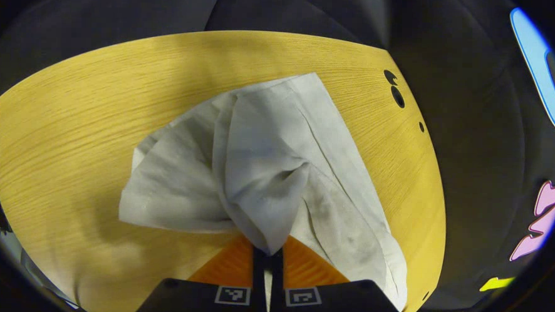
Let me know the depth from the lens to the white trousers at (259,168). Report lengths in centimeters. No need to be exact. 15
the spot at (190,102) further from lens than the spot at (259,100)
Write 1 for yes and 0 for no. 0
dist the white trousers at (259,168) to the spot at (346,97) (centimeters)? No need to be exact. 18
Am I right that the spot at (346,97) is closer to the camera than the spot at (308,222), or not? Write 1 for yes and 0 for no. 0
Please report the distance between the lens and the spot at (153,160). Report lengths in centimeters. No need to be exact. 12
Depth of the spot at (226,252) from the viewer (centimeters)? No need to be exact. 11
